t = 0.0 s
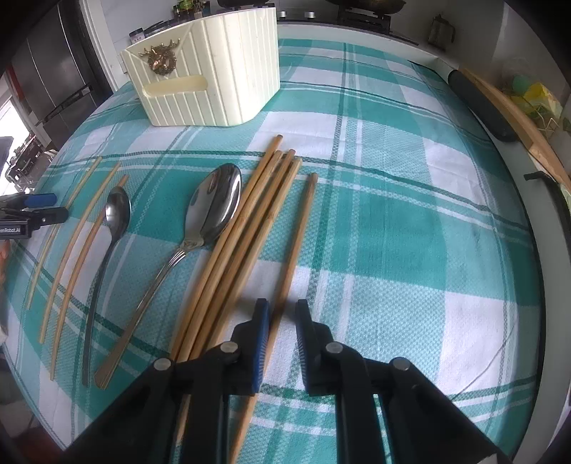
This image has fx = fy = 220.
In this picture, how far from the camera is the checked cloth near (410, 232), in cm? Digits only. 14.4
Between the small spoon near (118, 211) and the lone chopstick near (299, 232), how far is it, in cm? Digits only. 15.4
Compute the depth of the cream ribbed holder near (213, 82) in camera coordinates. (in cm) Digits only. 15.4
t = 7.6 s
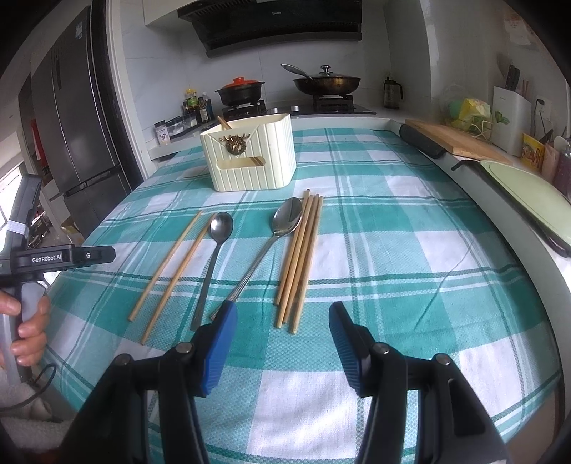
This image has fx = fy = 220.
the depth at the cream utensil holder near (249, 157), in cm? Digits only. 36.6
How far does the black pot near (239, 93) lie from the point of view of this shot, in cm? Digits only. 83.3
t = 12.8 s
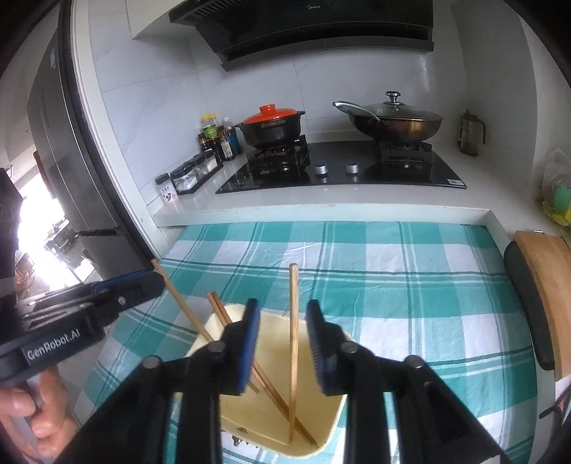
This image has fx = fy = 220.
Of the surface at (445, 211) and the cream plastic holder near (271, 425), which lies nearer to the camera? cream plastic holder near (271, 425)
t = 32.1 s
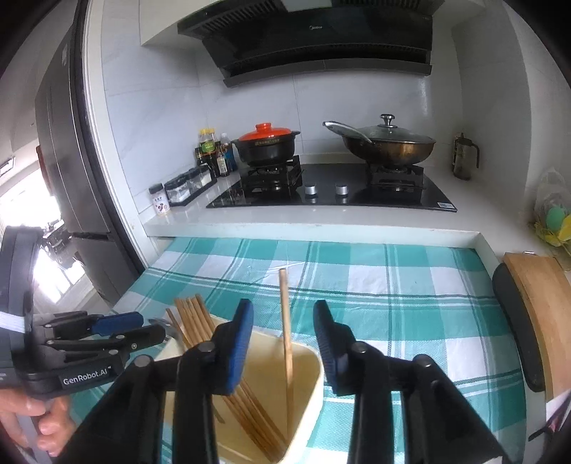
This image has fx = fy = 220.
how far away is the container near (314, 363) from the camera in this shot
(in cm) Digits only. 17.4
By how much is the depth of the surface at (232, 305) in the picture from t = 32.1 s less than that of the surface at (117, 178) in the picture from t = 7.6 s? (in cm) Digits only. 44.1
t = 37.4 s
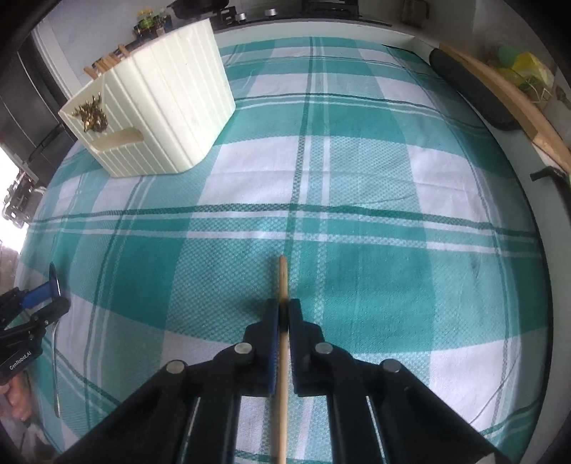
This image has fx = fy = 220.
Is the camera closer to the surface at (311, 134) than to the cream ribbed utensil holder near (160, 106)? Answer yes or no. no
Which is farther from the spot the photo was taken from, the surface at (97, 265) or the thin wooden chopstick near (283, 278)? surface at (97, 265)
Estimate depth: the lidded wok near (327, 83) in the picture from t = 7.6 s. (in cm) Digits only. 72.5
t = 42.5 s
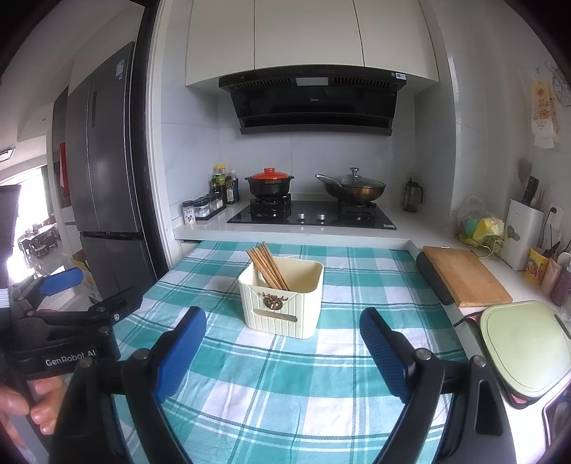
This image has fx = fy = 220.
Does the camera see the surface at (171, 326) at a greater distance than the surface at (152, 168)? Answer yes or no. no
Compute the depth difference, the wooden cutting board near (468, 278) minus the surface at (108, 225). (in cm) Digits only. -53.9
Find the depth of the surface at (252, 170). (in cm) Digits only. 134.7
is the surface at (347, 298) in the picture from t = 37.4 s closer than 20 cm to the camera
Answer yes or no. yes
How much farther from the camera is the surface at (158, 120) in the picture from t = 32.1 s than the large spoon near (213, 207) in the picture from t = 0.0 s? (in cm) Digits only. 53.6
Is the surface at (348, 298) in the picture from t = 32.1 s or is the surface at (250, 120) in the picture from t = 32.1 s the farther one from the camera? surface at (250, 120) in the picture from t = 32.1 s
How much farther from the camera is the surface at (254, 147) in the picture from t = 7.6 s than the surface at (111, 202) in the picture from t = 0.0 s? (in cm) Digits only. 20.0
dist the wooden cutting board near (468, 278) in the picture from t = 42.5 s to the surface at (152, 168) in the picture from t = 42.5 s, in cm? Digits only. 118.9
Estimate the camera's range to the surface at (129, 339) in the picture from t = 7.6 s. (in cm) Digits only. 18.9
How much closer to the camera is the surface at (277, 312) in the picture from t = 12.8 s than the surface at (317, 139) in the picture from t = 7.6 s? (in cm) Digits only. 26.5
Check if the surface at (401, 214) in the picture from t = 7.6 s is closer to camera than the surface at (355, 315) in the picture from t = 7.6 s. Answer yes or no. no
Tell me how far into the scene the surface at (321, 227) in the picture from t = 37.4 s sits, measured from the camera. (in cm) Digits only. 14.6
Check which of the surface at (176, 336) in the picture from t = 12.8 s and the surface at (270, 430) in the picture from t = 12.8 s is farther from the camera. surface at (176, 336) in the picture from t = 12.8 s
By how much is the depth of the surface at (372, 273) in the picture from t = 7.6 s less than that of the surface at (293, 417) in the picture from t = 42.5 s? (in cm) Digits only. 5.1
